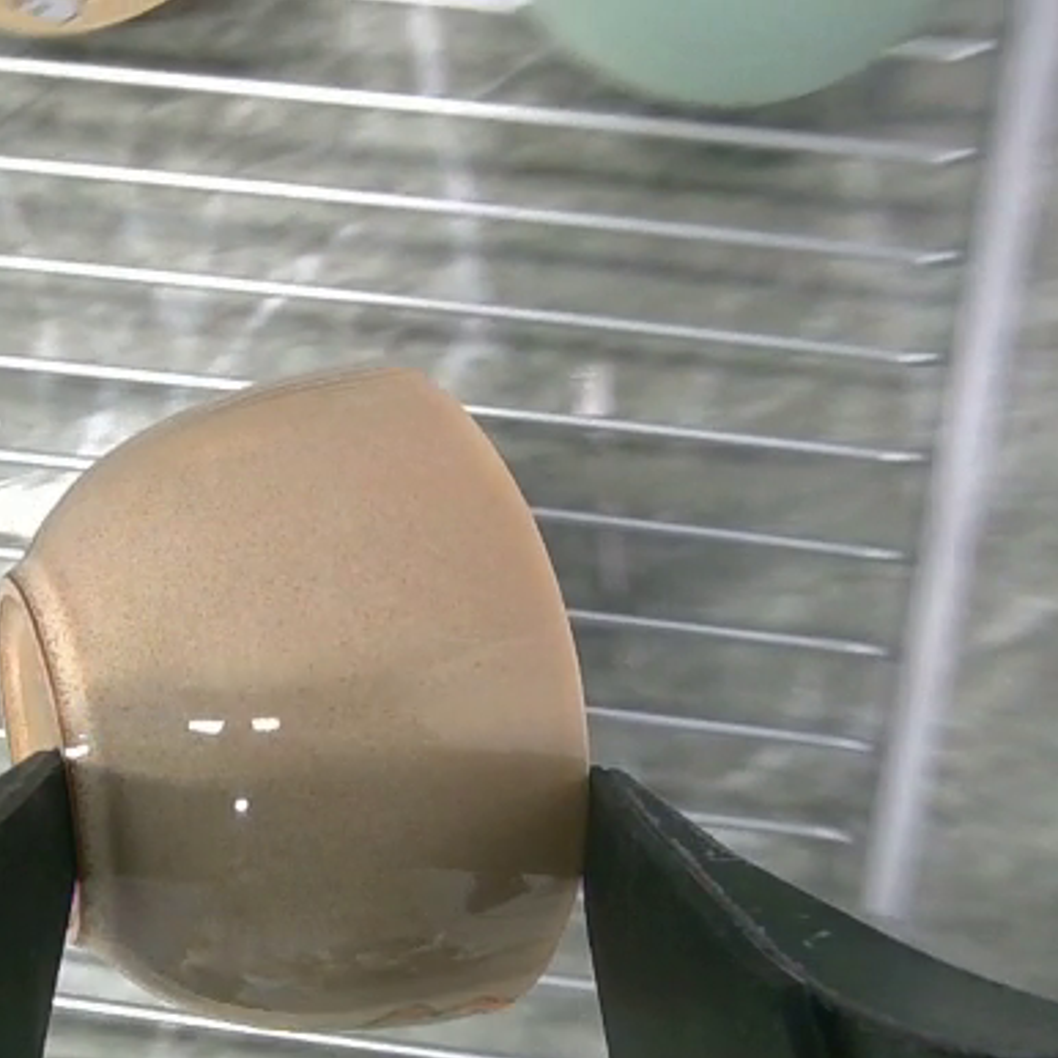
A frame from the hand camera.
1. Wider than 3 cm? I mean the tan bowl seen at x=283, y=626. Answer in JSON.
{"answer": true}
2. Looking at this photo, is the tan bowl seen at x=283, y=626 or the dish rack farther from where the picture was taken? Answer in JSON.
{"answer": "dish rack"}
3. Please compute the straight-line distance between the tan bowl seen at x=283, y=626 and the dish rack seen at x=209, y=198. (Unit: cm) Round it. Answer in JSON.
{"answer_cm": 21}
